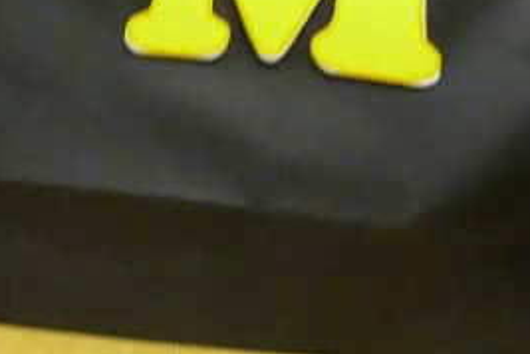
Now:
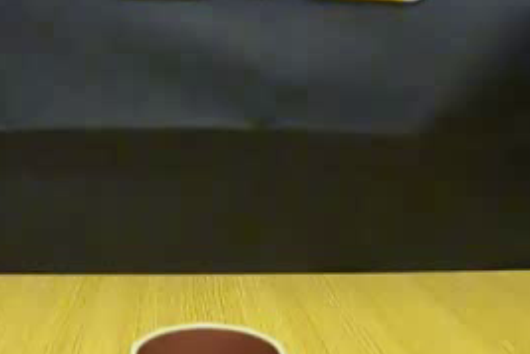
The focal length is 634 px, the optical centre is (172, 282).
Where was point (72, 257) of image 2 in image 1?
[48, 312]
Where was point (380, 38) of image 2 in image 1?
[384, 123]
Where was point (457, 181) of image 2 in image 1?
[443, 271]
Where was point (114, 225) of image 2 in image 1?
[93, 285]
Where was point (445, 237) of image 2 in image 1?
[424, 325]
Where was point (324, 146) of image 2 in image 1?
[314, 225]
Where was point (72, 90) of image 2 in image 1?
[69, 144]
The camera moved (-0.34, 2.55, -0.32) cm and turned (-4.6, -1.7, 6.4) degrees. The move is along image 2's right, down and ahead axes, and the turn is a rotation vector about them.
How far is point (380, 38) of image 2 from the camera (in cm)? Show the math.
Match in image 1: (384, 123)
Lens distortion: too large to triangulate
Depth: about 60.6 cm
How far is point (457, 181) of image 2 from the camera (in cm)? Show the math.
Match in image 1: (443, 271)
Lens distortion: too large to triangulate
Depth: about 64.9 cm
